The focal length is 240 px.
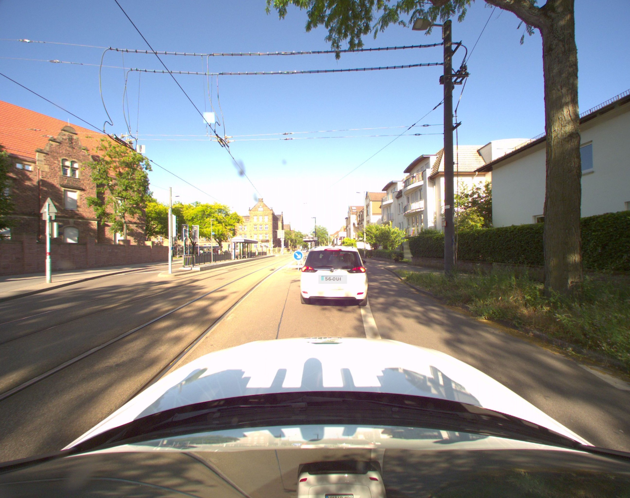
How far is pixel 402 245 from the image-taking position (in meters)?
31.9

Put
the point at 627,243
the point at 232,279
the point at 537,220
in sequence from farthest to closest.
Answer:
the point at 537,220, the point at 232,279, the point at 627,243

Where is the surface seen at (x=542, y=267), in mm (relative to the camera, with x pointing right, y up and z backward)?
(4586, -405, -4854)

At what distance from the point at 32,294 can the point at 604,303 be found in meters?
16.7

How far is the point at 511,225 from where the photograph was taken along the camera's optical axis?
9820mm

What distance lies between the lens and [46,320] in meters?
5.55

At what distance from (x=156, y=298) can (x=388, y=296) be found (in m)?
7.68

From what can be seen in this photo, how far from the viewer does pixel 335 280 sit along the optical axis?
5.93 m

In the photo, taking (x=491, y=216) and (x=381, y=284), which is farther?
(x=491, y=216)

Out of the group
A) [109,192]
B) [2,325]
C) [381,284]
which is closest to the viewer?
[2,325]

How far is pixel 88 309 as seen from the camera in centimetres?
646

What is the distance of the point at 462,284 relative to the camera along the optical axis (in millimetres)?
6261

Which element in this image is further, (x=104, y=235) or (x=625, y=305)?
(x=104, y=235)

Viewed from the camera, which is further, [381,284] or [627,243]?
[381,284]

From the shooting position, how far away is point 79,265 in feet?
63.3

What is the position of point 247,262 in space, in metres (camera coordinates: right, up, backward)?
(-9.04, -1.83, -29.51)

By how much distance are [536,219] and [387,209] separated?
22207 mm

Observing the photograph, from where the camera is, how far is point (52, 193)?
29.2m

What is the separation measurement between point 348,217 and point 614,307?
68.5 meters

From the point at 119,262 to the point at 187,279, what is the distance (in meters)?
17.0

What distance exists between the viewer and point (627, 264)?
20.1 feet

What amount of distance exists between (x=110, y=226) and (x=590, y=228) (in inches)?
1873

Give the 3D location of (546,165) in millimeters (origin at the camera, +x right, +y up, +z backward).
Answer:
(4536, 1612, -4715)
